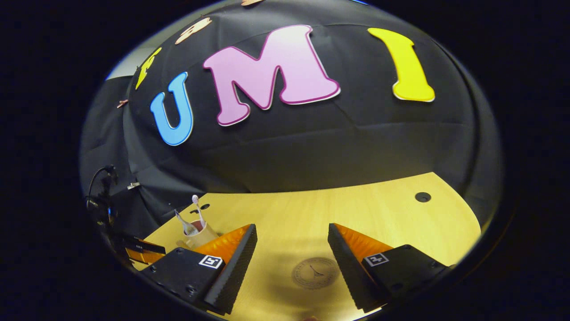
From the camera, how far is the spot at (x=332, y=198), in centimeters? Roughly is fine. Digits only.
41
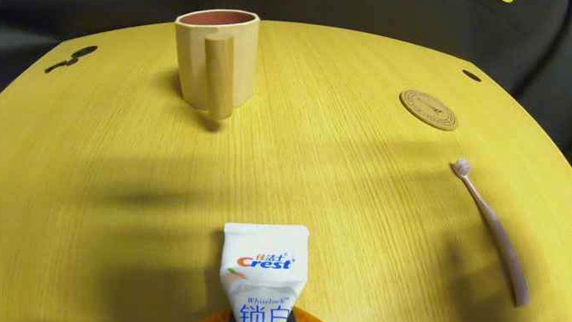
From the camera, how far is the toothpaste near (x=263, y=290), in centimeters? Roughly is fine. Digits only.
12
